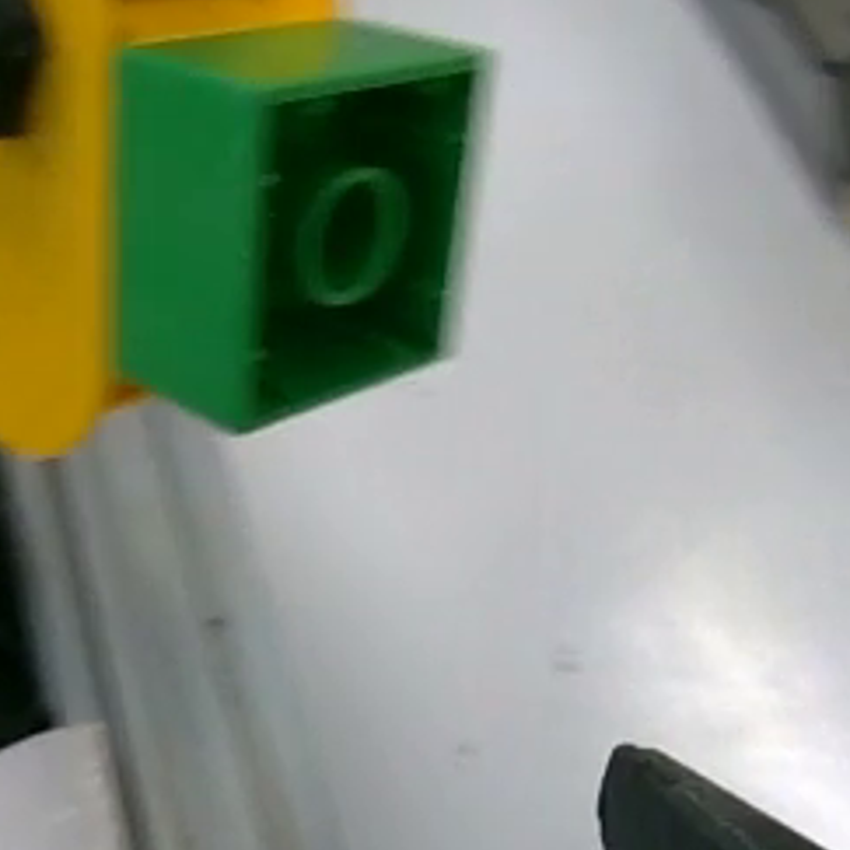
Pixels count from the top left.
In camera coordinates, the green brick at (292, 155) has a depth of 12.5 cm.
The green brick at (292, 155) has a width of 3.4 cm.
